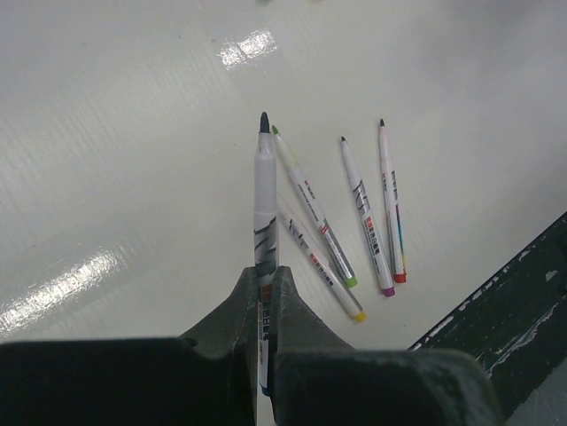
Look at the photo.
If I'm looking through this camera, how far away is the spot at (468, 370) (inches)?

1.3 inches from the camera.

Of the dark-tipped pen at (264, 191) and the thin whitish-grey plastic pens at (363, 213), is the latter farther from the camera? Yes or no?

Yes.

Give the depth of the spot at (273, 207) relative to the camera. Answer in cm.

Its depth is about 12.7 centimeters.

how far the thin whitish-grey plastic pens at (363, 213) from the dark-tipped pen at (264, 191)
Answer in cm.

~16.3 centimeters

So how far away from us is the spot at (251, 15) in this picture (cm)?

Its depth is about 25.7 centimeters.

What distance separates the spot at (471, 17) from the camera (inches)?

It's 12.8 inches away.

